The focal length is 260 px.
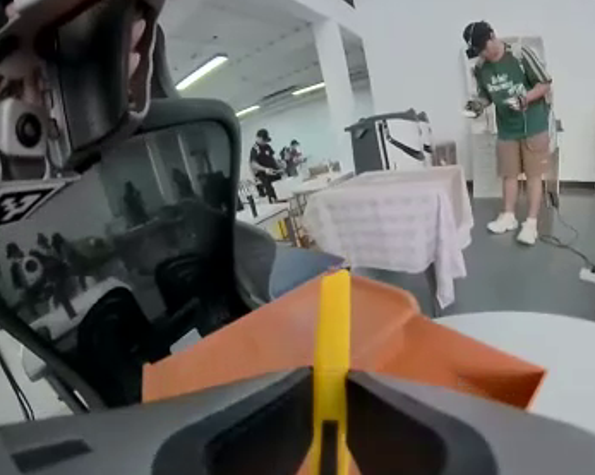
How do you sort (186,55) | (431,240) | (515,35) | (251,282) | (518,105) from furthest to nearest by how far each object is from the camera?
1. (186,55)
2. (515,35)
3. (518,105)
4. (431,240)
5. (251,282)

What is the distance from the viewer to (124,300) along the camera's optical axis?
0.425 m

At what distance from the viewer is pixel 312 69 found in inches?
169.30

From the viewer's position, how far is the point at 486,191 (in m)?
2.399

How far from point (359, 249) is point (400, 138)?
1.550 m

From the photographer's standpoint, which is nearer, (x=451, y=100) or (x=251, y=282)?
(x=251, y=282)

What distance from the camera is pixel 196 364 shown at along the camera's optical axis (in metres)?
0.230

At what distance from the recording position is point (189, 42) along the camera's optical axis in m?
2.616

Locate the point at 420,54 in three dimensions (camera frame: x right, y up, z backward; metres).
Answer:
(1.421, 2.266, -2.557)

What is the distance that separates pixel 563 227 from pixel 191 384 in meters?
2.623

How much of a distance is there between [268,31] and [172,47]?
119.5 centimetres

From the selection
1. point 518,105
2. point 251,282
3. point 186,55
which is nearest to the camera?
point 251,282

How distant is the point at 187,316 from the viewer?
0.435 metres

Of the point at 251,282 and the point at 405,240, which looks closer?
the point at 251,282

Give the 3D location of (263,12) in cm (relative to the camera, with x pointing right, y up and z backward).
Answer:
(-46.2, 251.2, -242.4)

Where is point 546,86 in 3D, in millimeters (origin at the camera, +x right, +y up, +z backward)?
(1456, 951, -1015)

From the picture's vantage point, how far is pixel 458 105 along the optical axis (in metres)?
2.511

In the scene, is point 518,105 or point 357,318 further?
point 518,105

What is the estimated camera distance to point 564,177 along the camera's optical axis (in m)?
2.131

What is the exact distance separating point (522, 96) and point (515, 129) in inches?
9.34

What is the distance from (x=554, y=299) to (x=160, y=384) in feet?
5.367

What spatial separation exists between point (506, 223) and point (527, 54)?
1.232 meters

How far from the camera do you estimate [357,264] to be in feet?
3.737
